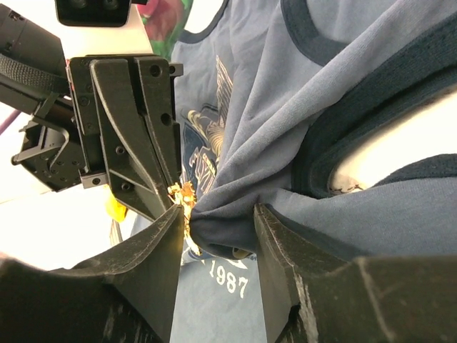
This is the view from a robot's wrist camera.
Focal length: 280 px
forward reach from the gripper tips to the gold brooch @ <181, 196> (m) ... 0.017
